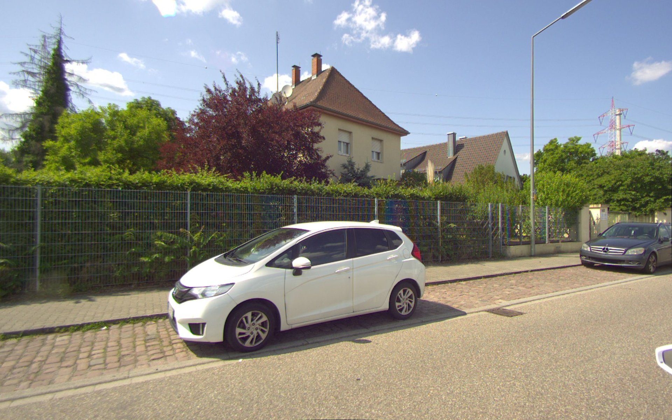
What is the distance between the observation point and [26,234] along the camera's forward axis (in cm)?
655

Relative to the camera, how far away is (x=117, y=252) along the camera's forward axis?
708 cm

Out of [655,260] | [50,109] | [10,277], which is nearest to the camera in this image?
[10,277]

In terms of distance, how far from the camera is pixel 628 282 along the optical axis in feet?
26.9

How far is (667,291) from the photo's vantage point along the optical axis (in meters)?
7.16

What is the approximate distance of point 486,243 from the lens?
1251 cm

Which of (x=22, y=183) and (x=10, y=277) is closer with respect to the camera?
(x=10, y=277)

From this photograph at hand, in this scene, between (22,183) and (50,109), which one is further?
(50,109)

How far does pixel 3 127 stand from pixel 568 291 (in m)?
37.5

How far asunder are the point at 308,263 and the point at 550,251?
1279 cm

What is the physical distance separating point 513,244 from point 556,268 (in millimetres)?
3173

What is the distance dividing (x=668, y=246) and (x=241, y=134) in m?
14.2

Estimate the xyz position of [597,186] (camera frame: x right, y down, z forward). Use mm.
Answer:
(17528, -1671, 23289)

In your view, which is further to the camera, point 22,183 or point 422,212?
point 422,212

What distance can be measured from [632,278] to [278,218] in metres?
9.17

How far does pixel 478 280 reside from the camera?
328 inches

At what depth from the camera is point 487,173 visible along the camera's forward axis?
59.6 ft

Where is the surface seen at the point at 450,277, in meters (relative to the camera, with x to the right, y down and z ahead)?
(2.76, 1.54, 8.53)

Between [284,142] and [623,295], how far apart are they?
1151 centimetres

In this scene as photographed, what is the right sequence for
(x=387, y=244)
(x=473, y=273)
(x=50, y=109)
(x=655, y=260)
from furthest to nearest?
1. (x=50, y=109)
2. (x=655, y=260)
3. (x=473, y=273)
4. (x=387, y=244)

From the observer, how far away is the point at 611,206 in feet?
72.2

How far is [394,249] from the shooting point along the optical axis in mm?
5549

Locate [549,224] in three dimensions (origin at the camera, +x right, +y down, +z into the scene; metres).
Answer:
(10.34, 0.58, 16.90)
